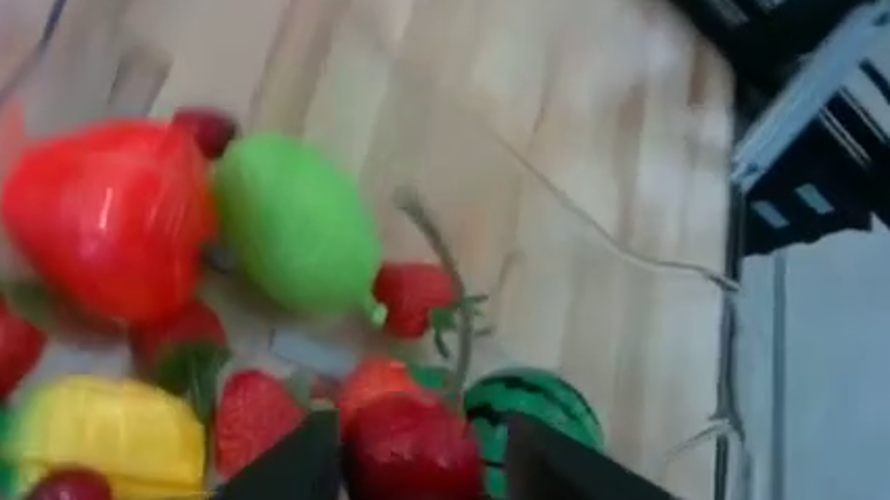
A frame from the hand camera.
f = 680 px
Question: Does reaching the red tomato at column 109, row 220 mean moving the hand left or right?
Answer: left

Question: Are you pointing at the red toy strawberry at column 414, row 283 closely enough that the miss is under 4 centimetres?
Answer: Yep

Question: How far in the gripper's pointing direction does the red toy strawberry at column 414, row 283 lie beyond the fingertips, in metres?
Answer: 0.153

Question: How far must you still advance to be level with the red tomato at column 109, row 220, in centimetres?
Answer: 8.0

